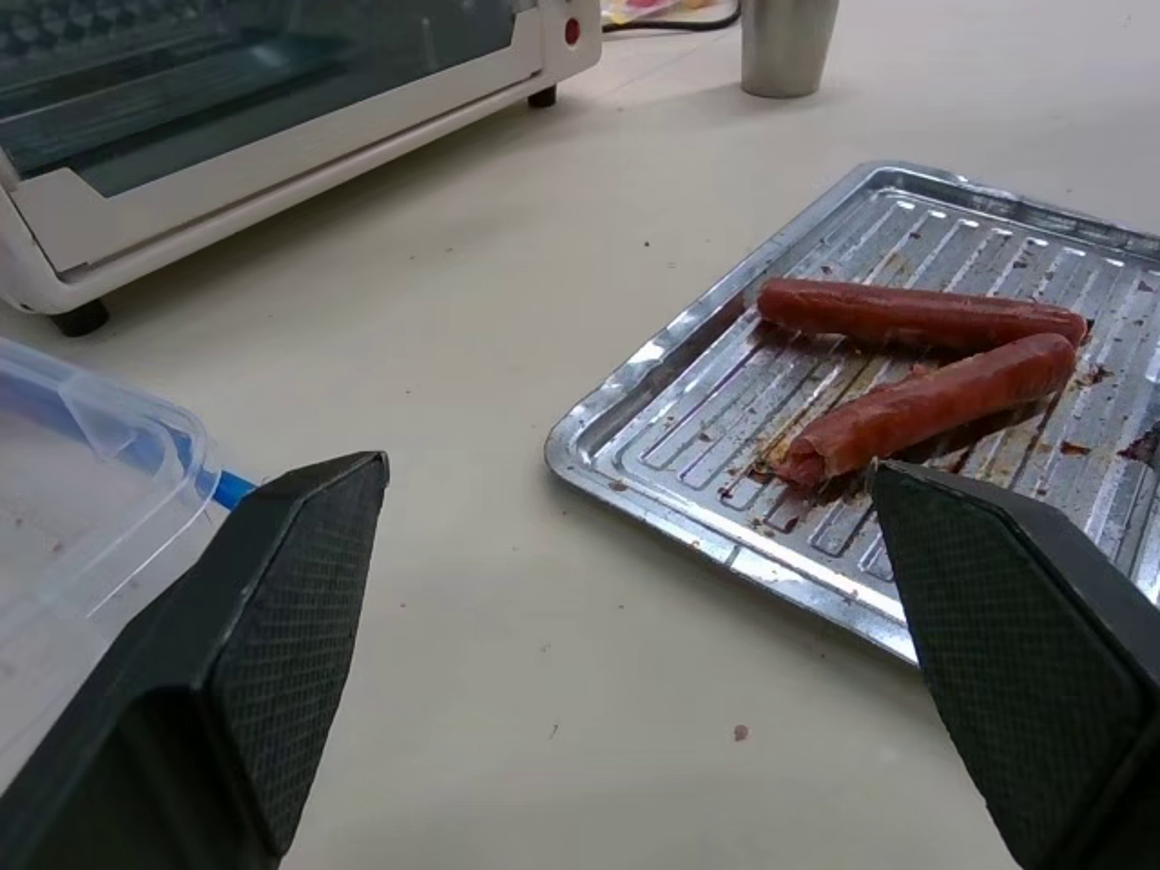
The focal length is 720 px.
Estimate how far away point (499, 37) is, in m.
0.352
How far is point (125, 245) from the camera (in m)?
0.261
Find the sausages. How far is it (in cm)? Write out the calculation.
Pixel: (908, 314)
Endpoints: (756, 303), (1084, 336)
Apparent size = √((1084 − 756)² + (336 − 303)²) = 330 px
Actual size ≈ 9.8 cm
Depth = focal length × actual size ÷ apparent size = 720 × 9.8 ÷ 330 = 21.4 cm
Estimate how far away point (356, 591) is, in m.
0.090
